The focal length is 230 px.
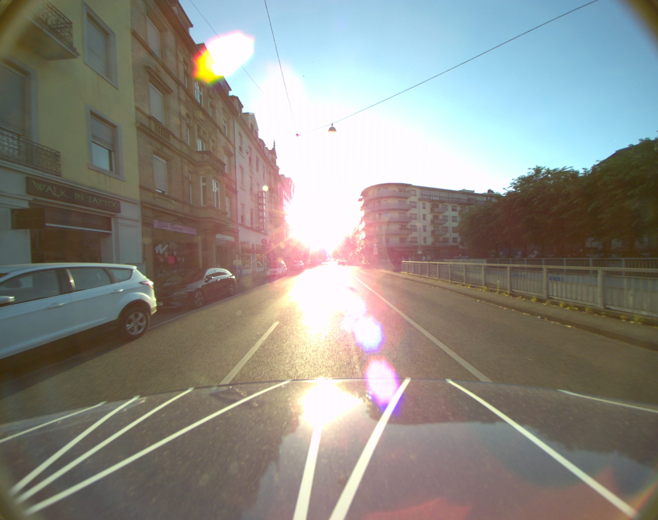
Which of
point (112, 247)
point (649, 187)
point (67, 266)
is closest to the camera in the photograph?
point (112, 247)

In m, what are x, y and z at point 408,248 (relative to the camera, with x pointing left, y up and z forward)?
(-17.95, 3.15, 53.00)

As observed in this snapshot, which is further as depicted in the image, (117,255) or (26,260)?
(117,255)

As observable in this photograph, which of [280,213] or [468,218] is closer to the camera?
[468,218]

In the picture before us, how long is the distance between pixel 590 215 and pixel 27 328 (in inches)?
991

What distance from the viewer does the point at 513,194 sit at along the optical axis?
21439 millimetres

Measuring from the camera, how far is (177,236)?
13.7m

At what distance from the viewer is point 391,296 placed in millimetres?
9676

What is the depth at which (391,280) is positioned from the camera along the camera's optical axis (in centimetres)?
1643

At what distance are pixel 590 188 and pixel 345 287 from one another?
17.5 metres

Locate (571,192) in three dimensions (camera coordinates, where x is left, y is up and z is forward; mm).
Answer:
(-16360, 4712, 15644)

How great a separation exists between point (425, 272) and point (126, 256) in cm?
1624

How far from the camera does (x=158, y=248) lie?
1294 cm

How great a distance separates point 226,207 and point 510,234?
976 inches

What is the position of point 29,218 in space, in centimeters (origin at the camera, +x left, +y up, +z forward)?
(861, 126, 661)

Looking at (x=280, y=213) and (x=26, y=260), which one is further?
(x=280, y=213)

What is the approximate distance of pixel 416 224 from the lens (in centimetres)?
5499

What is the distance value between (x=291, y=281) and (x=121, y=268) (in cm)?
1055

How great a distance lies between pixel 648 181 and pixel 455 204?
51.4 metres

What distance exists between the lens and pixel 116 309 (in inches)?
180

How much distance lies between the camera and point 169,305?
23.9 feet

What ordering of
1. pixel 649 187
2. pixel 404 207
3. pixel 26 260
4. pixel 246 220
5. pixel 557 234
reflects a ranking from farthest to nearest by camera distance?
pixel 404 207 → pixel 246 220 → pixel 557 234 → pixel 649 187 → pixel 26 260

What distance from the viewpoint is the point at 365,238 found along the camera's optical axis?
61013 millimetres
